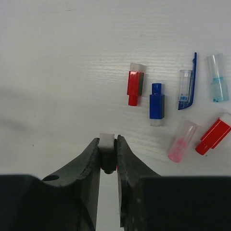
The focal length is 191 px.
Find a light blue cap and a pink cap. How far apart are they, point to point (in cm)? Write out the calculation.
Light blue cap: pixel (216, 77), depth ≈ 15.1 cm
Pink cap: pixel (182, 140), depth ≈ 17.1 cm
Difference in the image plane ≈ 5.7 cm
Depth difference = 17.1 - 15.1 = 2.0 cm
Distance = √(difference in the image plane² + depth difference²) = √(5.7² + 2.0²) = 6.0 cm
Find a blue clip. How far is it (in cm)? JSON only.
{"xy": [186, 88], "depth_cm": 16.5}
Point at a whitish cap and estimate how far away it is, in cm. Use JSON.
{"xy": [106, 140], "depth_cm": 13.3}
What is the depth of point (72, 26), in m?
0.218
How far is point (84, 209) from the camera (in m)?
0.067
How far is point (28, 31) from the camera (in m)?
0.251
